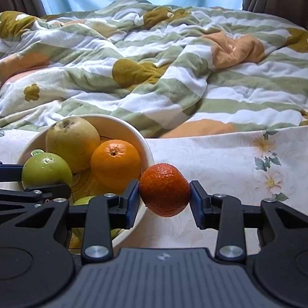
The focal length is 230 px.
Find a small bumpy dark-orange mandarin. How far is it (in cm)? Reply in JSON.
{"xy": [165, 189], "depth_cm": 12.2}
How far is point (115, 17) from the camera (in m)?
0.984
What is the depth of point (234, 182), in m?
0.262
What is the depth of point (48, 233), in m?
0.061
